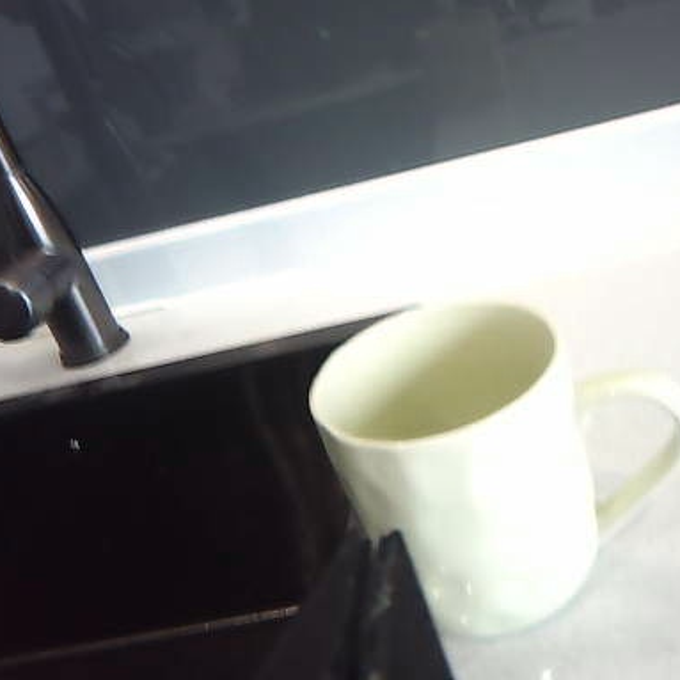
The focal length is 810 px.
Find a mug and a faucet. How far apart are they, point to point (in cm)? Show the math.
Mug: pixel (446, 409), depth ~ 31.4 cm
Faucet: pixel (47, 288), depth ~ 52.6 cm
Difference in the image plane ~ 26.4 cm
Depth difference = 52.6 - 31.4 = 21.2 cm
Straight-line distance = sqrt(difference in the image plane**2 + depth difference**2) = sqrt(26.4**2 + 21.2**2) = 33.9 cm
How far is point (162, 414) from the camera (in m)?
0.484
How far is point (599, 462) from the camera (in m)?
0.345
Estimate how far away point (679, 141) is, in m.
0.581
